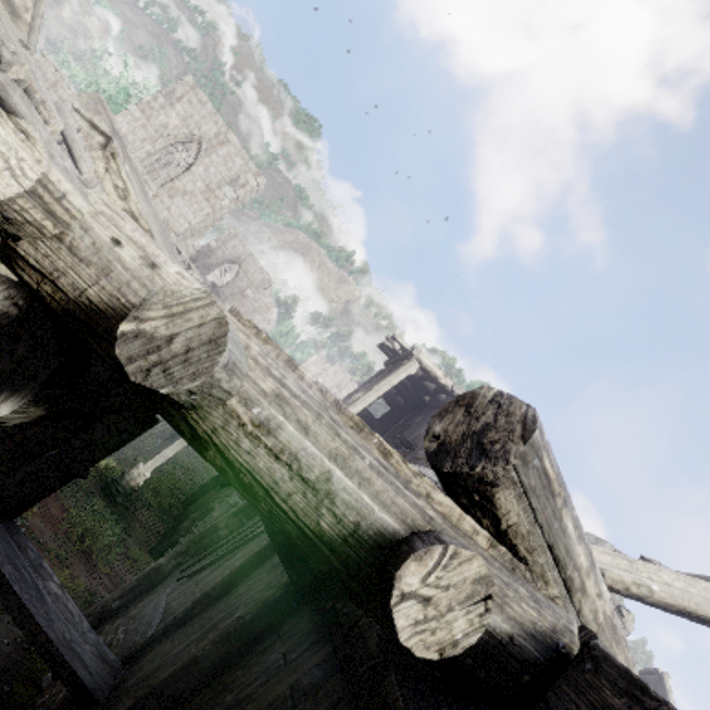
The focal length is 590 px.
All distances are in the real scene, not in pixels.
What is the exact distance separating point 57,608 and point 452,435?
5.25 meters

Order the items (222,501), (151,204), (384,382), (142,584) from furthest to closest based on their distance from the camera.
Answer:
1. (384,382)
2. (222,501)
3. (142,584)
4. (151,204)

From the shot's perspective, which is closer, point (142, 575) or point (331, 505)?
point (331, 505)

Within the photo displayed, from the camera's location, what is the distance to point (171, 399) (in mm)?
1757

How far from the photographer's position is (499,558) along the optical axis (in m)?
2.26

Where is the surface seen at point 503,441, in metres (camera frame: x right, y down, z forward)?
(0.55, 0.31, 2.22)

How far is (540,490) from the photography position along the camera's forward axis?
229 centimetres

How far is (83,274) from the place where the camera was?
199 centimetres

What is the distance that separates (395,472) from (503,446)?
0.41 m

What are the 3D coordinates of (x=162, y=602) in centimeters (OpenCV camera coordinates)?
(-251, 319, 819)

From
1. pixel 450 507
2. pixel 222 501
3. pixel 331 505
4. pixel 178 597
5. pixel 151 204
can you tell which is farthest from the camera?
pixel 222 501

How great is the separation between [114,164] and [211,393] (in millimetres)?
1875

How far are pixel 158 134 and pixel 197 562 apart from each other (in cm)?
2195

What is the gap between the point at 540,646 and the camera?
2070 mm

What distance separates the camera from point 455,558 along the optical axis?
1837mm

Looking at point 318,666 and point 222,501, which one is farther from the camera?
point 222,501

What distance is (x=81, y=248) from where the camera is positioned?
200 cm

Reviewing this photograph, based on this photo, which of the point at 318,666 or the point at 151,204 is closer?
the point at 318,666

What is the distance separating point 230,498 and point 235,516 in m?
6.61

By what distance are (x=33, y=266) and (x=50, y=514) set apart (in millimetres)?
14100

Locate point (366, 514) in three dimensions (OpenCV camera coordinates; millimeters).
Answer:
(40, 520, 2034)

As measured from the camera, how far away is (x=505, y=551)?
2273mm

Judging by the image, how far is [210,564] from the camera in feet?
27.8
